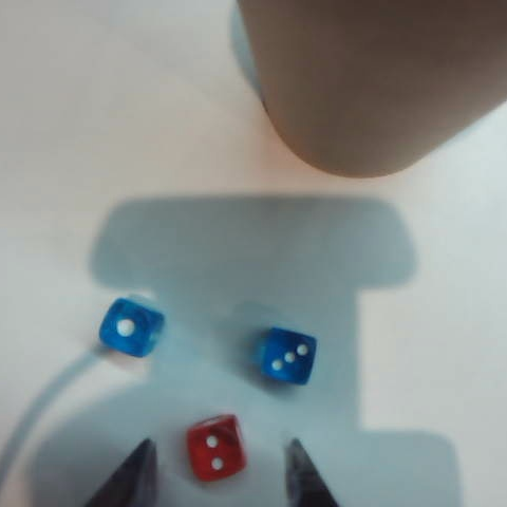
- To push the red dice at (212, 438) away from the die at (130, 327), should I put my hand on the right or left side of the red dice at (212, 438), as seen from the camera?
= left
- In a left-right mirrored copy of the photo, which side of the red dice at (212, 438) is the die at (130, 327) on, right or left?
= right
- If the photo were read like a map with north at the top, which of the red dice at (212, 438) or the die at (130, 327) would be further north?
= the die
